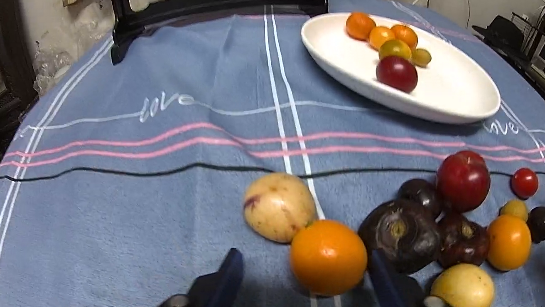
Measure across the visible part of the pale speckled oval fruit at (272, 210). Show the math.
Real size ≈ 3.8 cm
Edges: (252, 229), (304, 183)
Size in the image = sqrt((304 - 252)^2 + (229 - 183)^2) = 69 px
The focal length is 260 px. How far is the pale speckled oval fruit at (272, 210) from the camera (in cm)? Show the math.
Depth = focal length * real size / size in the image = 260 * 3.8 / 69 = 14.3 cm
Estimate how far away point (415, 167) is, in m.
0.188
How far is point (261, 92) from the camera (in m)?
0.223
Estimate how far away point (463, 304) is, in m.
0.098
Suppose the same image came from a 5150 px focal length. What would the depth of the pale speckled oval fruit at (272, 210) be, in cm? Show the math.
Depth = focal length * real size / size in the image = 5150 * 3.8 / 69 = 283.6 cm
